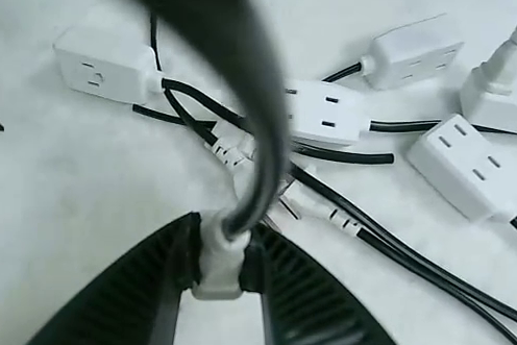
**Question:** Next: overall length of the white socket block located at (457, 159). Use cm.
**Answer:** 5.5 cm

**Question:** need width of the plug located at (108, 66)
Use cm.
**Answer:** 3.1 cm

**Question:** How wide is the white socket block located at (457, 159), for grasping purposes, in cm?
**Answer:** 3.1 cm

**Question:** Sanity check: how long is the plug located at (108, 66) really, in cm?
**Answer:** 5.2 cm

